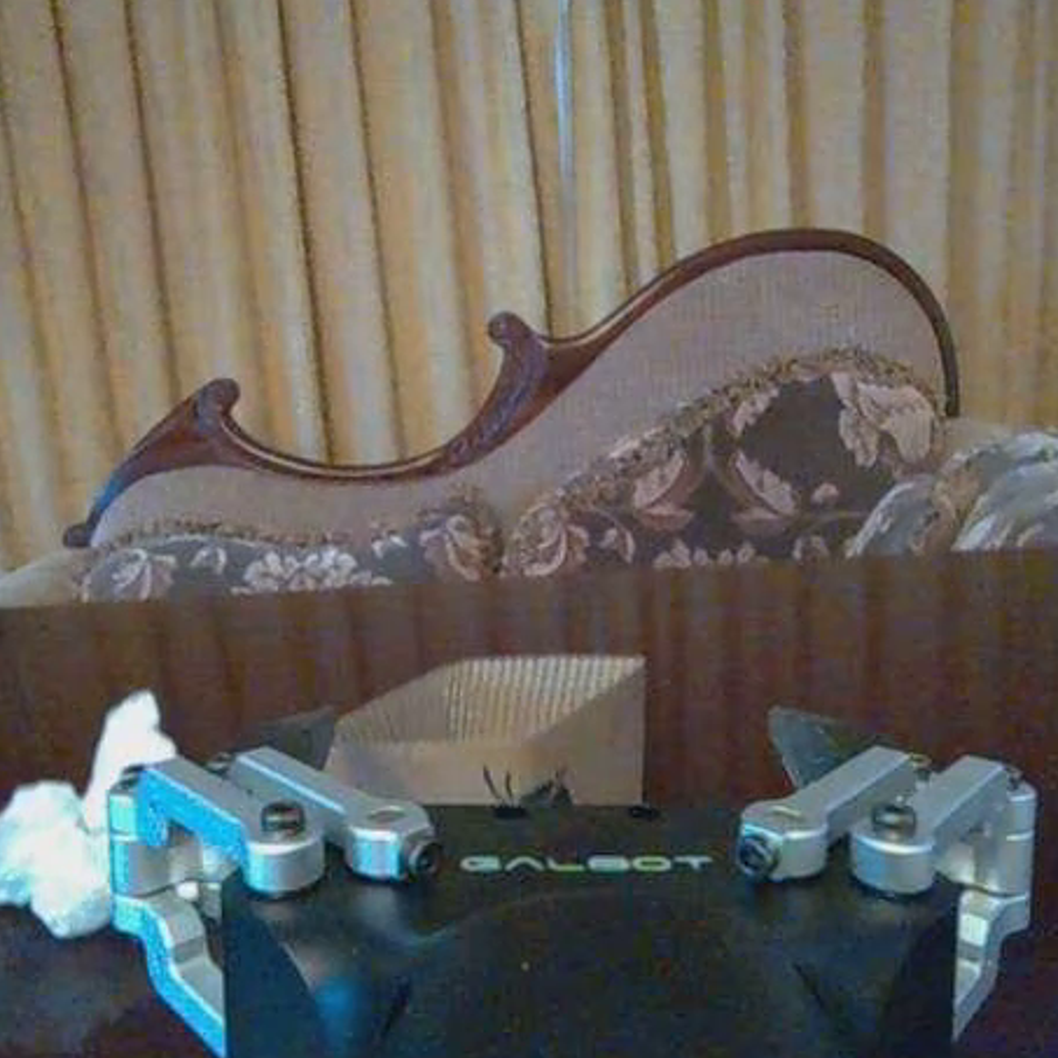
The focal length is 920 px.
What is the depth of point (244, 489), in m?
1.706
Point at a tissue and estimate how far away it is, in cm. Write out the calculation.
Location: (33, 846)
Edge pixels: (18, 788), (103, 925)
Size in the image = √((103 - 18)² + (925 - 788)²) = 161 px
Actual size ≈ 4.5 cm
Depth = focal length × actual size / size in the image = 920 × 4.5 / 161 = 25.7 cm
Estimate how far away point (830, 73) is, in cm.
206.7
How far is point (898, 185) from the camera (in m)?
2.103
